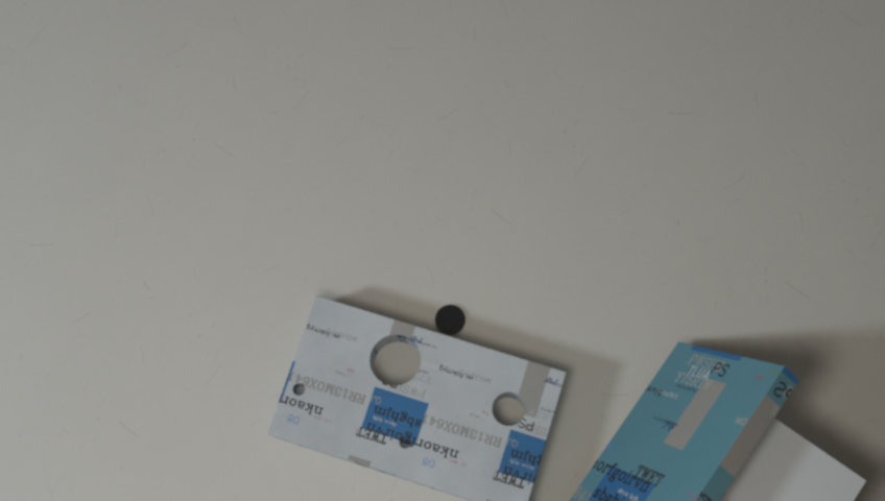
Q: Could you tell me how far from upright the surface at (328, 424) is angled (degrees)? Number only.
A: 90
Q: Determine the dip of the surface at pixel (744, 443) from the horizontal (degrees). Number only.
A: 29
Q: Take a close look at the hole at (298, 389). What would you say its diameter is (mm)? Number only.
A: 8
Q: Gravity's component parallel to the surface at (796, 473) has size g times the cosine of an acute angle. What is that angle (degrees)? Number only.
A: 90
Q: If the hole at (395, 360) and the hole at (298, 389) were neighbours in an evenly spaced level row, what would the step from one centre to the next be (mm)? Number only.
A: 63
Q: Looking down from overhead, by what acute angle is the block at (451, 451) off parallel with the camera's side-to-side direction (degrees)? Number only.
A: 18
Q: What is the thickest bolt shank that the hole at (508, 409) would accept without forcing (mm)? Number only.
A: 21
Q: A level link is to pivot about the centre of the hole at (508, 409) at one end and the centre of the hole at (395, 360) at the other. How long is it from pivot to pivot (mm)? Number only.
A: 77
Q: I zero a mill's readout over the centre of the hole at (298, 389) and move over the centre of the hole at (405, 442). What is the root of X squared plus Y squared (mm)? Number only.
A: 74
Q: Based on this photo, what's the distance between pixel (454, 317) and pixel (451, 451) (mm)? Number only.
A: 91
